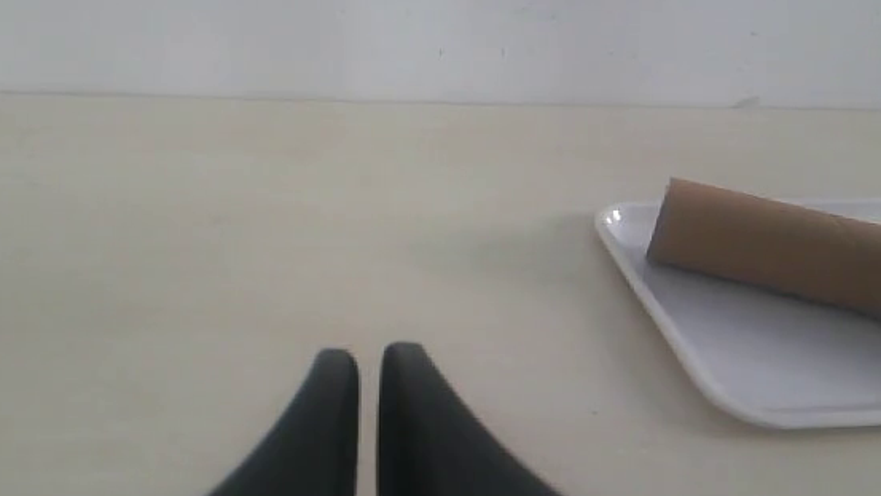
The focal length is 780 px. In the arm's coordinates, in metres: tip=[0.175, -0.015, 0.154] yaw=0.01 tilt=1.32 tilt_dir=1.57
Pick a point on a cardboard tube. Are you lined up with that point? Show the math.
Cardboard tube: pixel (790, 249)
Going straight down, the gripper lands: below the image
Offset right in the image ≈ 0.225 m
Offset up in the image ≈ 0.252 m
Image right, in the arm's axes = (cos(yaw), sin(yaw)) = (cos(0.01), sin(0.01)) = (1.000, 0.010)
Image up, in the arm's axes = (-sin(yaw), cos(yaw)) = (-0.010, 1.000)
Move = offset right * image right + offset up * image up = 0.225 * (1.000, 0.010) + 0.252 * (-0.010, 1.000) = (0.222, 0.254) m
Goal = tip + move = (0.175, -0.015) + (0.222, 0.254) = (0.397, 0.239) m
Length of the move = sqrt(0.222^2 + 0.254^2) = 0.337 m
Lined up (within 0.02 m)? 0.337 >= 0.02, so no
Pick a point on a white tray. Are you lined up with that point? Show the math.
White tray: pixel (779, 361)
Going straight down, the gripper lands: below the image
Offset right in the image ≈ 0.215 m
Offset up in the image ≈ 0.212 m
Image right, in the arm's axes = (cos(yaw), sin(yaw)) = (cos(0.01), sin(0.01)) = (1.000, 0.010)
Image up, in the arm's axes = (-sin(yaw), cos(yaw)) = (-0.010, 1.000)
Move = offset right * image right + offset up * image up = 0.215 * (1.000, 0.010) + 0.212 * (-0.010, 1.000) = (0.213, 0.214) m
Goal = tip + move = (0.175, -0.015) + (0.213, 0.214) = (0.388, 0.199) m
Length of the move = sqrt(0.213^2 + 0.214^2) = 0.302 m
Lined up (within 0.02 m)? 0.302 >= 0.02, so no
